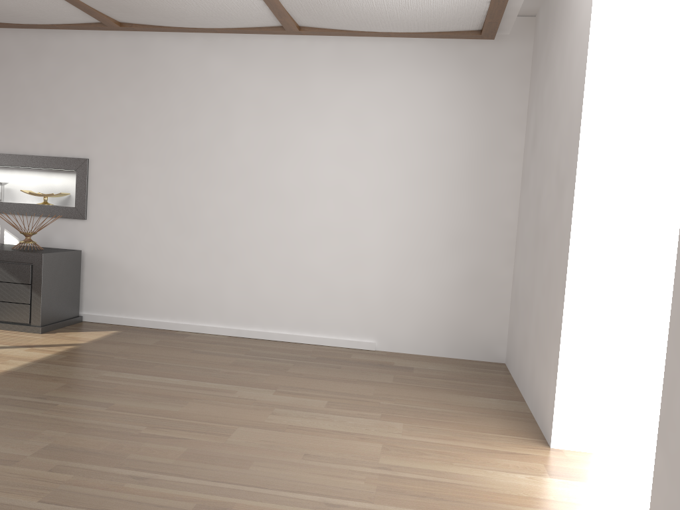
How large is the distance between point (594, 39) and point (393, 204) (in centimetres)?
210

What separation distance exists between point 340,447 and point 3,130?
4.19 meters

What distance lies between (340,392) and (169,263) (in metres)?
2.12

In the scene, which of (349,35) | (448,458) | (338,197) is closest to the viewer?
(448,458)

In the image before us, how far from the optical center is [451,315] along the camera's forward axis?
4548 mm

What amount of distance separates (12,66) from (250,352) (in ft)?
10.5

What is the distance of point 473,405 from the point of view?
3.41m

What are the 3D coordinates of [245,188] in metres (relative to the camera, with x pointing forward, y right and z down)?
(4.73, -0.76, -0.53)

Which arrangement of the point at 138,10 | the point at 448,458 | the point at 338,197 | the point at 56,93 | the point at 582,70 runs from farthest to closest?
the point at 56,93 → the point at 338,197 → the point at 138,10 → the point at 582,70 → the point at 448,458

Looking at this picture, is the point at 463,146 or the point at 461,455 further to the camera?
the point at 463,146

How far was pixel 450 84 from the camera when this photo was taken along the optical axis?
175 inches

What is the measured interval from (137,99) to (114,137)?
0.37 meters

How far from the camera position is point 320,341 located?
4693mm

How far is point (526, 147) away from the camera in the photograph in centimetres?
430

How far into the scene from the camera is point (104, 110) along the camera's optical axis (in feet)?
16.0

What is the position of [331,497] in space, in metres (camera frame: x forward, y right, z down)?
(2.19, -0.03, 0.90)

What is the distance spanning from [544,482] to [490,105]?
2868 millimetres

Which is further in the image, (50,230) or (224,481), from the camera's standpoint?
(50,230)

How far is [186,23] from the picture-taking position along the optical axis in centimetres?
427

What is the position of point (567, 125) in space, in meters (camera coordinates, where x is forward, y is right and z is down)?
(3.01, 1.16, -0.66)

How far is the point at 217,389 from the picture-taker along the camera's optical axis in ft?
11.1

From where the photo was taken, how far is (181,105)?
15.7 ft

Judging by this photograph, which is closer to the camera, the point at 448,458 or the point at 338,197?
the point at 448,458
